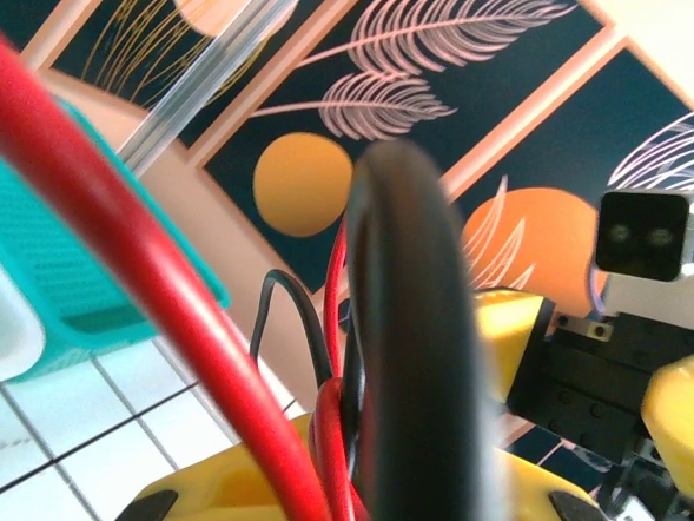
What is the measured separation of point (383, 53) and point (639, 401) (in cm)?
68.7

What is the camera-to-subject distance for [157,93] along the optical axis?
79.4cm

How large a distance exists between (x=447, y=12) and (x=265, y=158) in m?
0.375

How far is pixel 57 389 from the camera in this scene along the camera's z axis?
1.353ft

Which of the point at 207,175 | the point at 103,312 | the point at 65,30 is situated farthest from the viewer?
the point at 207,175

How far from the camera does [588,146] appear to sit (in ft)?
2.284

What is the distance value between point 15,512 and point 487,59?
778 millimetres

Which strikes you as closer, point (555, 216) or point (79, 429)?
point (79, 429)

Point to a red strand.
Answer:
[110,222]

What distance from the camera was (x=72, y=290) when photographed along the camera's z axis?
512mm

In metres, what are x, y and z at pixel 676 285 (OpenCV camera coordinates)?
(0.151, 0.012, 0.212)

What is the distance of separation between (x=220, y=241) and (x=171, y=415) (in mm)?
395

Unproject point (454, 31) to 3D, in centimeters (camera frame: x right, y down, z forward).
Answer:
(16.8, -35.9, 73.5)

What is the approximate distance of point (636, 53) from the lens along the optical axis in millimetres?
676

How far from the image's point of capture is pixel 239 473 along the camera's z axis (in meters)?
0.071

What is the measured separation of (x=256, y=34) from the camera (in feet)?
2.612

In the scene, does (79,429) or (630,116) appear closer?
(79,429)

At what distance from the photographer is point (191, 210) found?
33.37 inches
